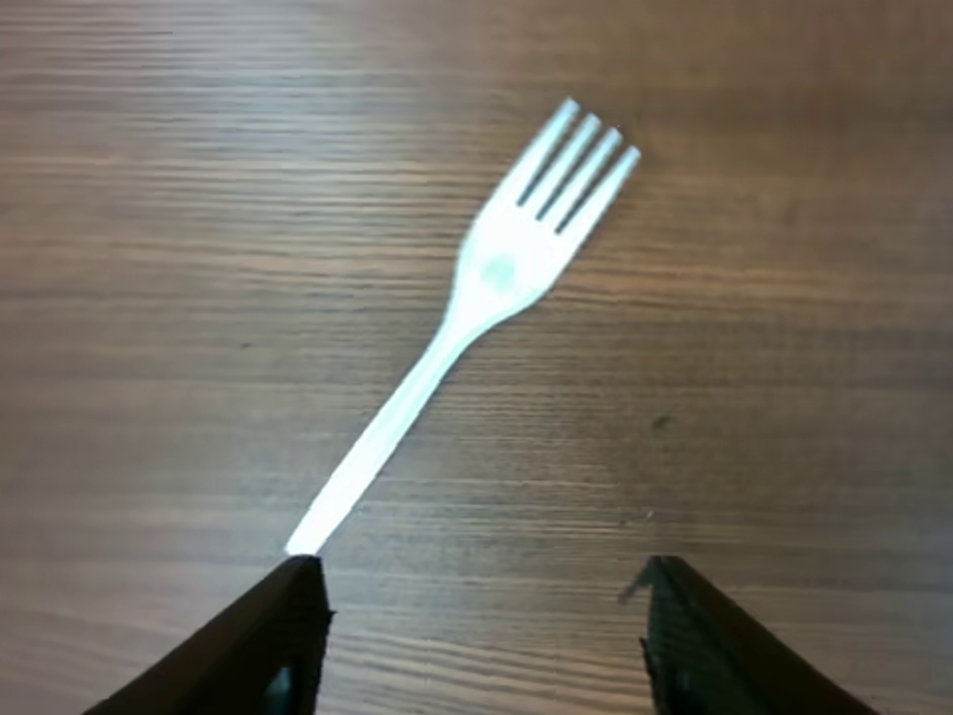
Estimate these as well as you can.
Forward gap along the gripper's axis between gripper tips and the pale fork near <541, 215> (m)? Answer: Approx. 0.102 metres.
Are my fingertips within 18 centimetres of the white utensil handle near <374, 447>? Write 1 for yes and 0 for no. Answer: 1
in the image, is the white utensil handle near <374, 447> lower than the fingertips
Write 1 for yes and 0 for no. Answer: 0.
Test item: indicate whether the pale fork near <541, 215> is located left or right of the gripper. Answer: It's right for the pale fork near <541, 215>.
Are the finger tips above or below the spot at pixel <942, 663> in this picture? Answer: In the picture, the finger tips are above the spot at pixel <942, 663>.
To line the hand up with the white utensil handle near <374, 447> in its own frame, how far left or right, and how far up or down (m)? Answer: Go 0.036 metres left and 0.042 metres down.
